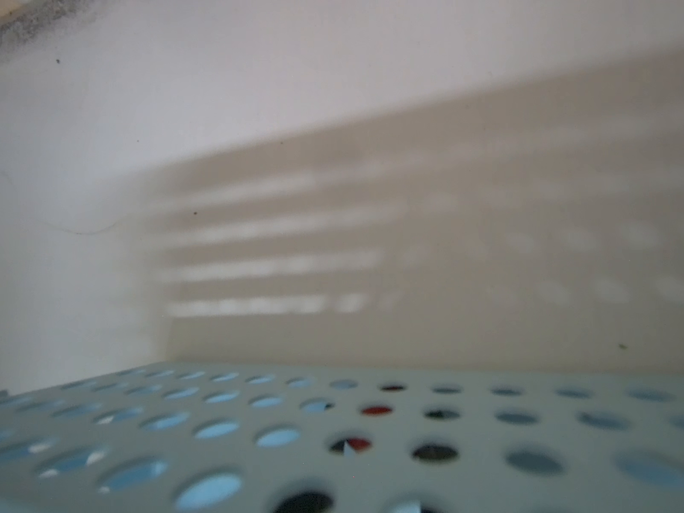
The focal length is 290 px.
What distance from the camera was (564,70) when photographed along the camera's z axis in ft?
0.292

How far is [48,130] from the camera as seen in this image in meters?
0.191

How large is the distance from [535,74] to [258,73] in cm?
11.5

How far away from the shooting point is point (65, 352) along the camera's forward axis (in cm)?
17.0

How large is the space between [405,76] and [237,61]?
83 mm

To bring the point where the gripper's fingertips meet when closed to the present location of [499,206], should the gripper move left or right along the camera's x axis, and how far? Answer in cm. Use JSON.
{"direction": "right", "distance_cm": 4.4}

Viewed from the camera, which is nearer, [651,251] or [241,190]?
[651,251]

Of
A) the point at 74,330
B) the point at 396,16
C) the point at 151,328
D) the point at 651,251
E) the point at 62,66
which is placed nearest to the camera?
the point at 651,251

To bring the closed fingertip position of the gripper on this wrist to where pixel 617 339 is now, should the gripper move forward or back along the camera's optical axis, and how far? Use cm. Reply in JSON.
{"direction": "back", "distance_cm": 1.8}

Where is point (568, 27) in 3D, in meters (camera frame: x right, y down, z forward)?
(0.077, -0.073, 0.090)

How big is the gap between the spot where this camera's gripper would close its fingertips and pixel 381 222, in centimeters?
6.4

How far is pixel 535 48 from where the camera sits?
9.3 cm

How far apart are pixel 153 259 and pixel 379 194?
11.7 cm

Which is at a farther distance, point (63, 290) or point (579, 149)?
point (63, 290)

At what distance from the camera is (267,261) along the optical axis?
0.417ft

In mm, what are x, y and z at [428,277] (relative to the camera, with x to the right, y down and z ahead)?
(31, 7, 100)

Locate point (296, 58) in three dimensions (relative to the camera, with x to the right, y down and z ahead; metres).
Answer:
(-0.020, -0.081, 0.129)

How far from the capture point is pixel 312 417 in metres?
0.066

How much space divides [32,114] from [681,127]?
32.1 cm

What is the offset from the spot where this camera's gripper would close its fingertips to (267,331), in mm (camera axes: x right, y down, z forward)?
(-41, -21, 29)

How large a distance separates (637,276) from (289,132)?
133mm

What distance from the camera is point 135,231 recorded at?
0.158m

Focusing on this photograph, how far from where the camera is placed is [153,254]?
0.499ft

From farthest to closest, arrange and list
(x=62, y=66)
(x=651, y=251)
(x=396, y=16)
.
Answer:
(x=62, y=66) > (x=396, y=16) > (x=651, y=251)

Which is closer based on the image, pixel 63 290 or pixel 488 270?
pixel 488 270

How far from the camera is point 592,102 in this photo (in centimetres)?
8.5

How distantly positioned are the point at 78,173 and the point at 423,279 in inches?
7.83
